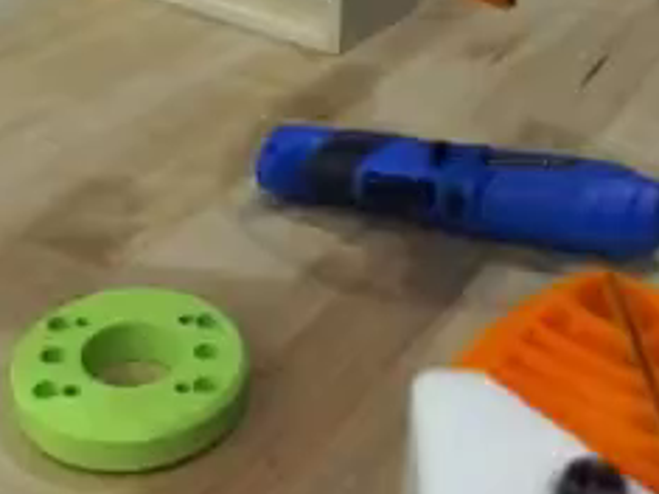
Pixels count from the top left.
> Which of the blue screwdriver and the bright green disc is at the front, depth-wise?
The bright green disc
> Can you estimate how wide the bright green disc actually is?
0.085 metres
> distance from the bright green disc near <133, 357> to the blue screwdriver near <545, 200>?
0.201 metres
